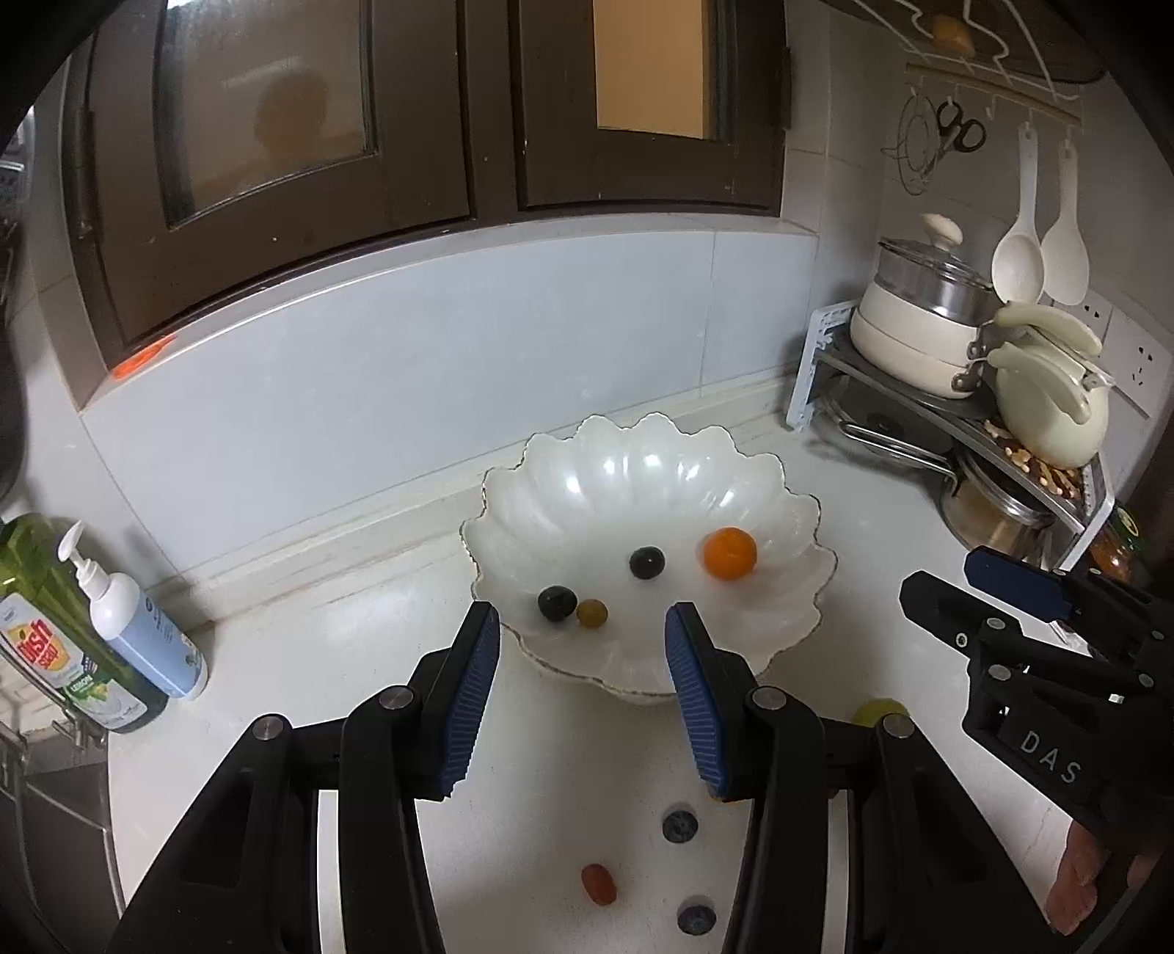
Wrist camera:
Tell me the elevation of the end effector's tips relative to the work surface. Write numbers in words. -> Eight inches.
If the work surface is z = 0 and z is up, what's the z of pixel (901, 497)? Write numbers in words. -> Zero inches.
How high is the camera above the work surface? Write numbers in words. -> Twelve inches.
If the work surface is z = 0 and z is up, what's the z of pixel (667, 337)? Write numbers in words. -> Five inches.
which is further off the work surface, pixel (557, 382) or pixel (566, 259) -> Pixel (566, 259).
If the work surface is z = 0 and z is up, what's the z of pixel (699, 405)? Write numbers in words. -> Two inches.
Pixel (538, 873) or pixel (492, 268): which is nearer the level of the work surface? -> Pixel (538, 873).
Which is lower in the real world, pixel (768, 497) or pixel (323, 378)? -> Pixel (768, 497).
